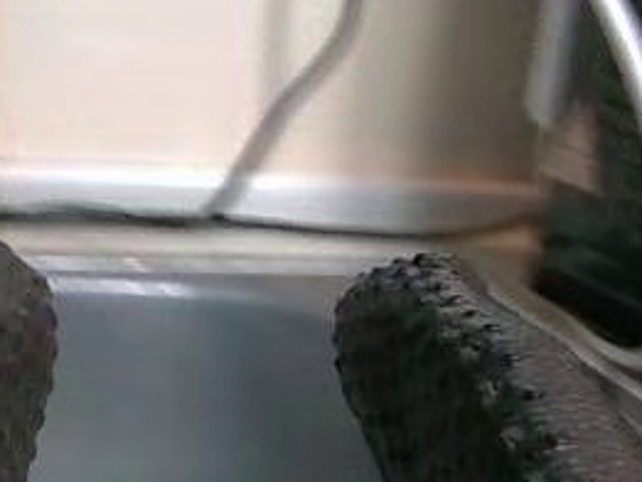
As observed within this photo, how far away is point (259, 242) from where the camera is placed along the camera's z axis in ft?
1.95

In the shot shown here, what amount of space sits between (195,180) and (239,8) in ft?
0.35

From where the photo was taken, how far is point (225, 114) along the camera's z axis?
0.61m

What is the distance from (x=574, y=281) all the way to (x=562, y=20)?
0.434 ft

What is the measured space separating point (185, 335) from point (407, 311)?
0.44m

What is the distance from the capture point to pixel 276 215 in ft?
2.03

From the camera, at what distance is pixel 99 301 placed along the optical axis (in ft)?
1.67

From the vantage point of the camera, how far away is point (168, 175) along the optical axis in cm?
60.3

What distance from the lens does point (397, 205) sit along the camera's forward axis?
0.64 meters

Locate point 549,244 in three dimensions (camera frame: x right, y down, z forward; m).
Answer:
(0.112, 0.002, 0.527)

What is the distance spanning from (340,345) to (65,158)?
50.6 cm

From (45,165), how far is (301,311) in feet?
0.62

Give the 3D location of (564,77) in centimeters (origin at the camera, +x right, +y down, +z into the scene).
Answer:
(11.9, -8.2, 52.4)

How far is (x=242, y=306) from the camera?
20.40 inches

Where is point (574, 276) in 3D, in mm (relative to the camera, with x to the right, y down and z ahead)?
(119, 17, 505)

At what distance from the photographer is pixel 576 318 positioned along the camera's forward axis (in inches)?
19.74

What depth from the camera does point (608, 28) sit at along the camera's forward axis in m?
0.32

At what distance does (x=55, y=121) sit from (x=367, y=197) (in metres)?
0.20
